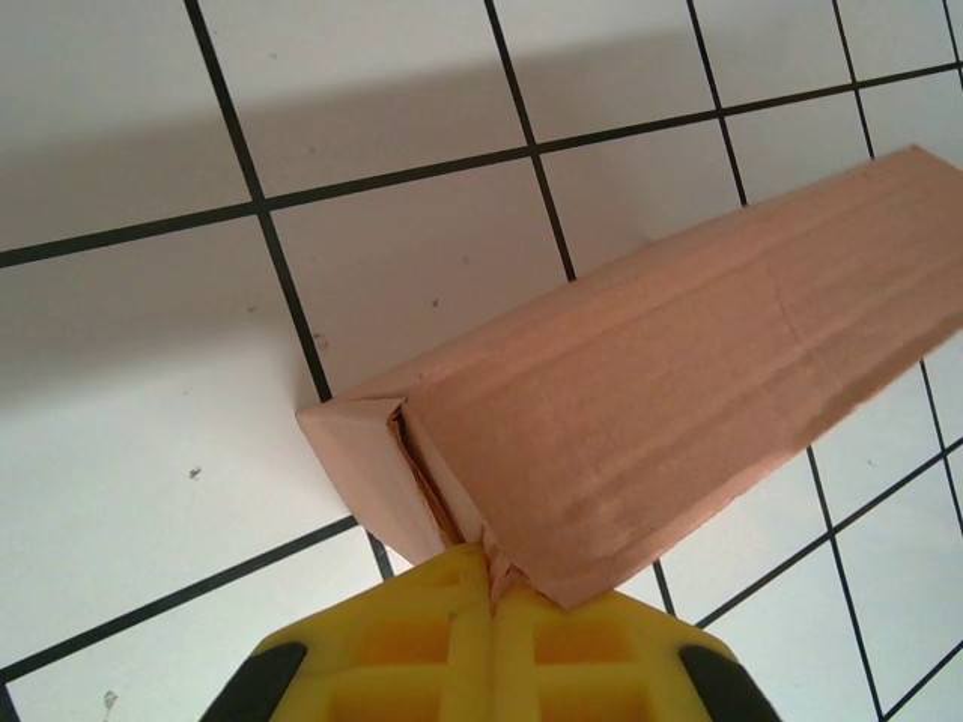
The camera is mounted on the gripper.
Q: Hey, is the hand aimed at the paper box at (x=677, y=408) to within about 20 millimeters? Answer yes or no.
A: No.
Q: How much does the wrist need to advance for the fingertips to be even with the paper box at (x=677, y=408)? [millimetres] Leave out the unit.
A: 24
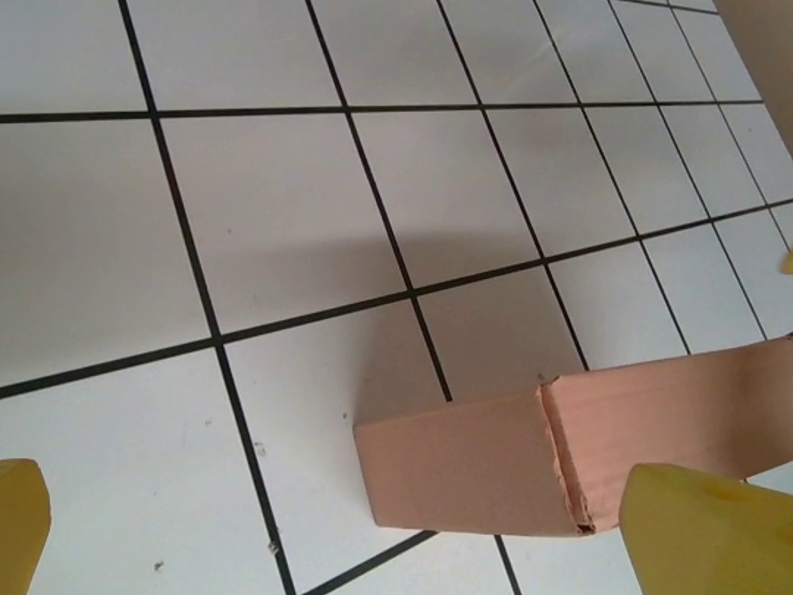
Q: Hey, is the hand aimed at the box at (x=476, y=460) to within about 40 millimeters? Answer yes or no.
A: No.
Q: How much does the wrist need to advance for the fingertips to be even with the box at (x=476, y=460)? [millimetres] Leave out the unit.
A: 69
